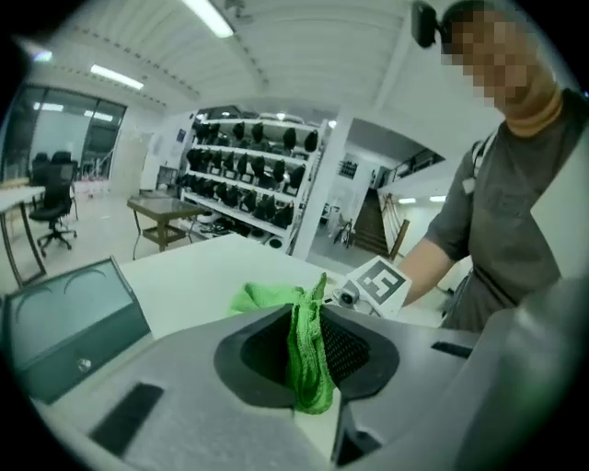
point (421, 160) z distance from camera (m) ... 3.27
point (177, 205) distance from lens (m) ... 1.17
point (254, 147) z distance from camera (m) ... 1.60
